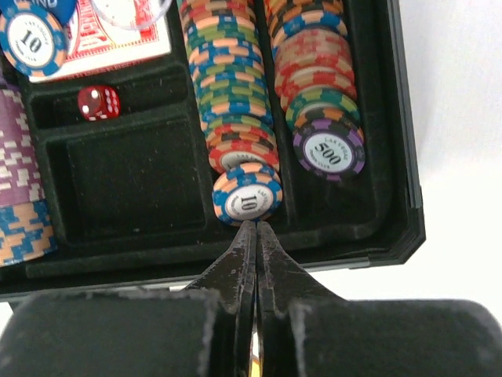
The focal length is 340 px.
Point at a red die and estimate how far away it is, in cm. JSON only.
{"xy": [99, 105], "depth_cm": 19.9}
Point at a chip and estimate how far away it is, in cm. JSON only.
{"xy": [31, 37], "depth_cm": 19.0}
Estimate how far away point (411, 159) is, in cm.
15.3
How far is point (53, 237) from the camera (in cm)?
21.4
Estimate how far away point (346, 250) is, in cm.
16.8
